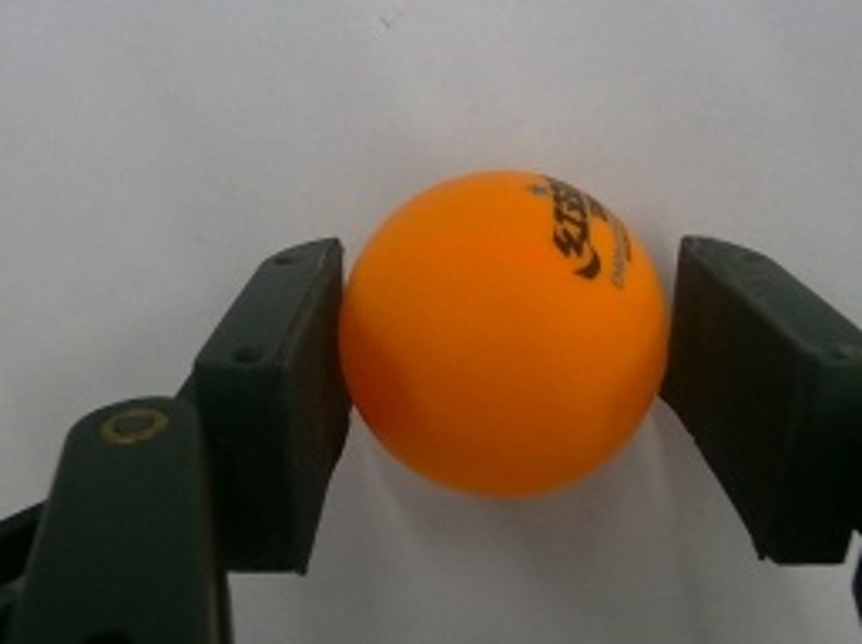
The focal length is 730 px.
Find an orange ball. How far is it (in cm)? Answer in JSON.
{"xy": [504, 327], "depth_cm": 7.6}
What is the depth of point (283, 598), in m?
0.11
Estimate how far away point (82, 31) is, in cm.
11.9
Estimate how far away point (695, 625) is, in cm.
10.8
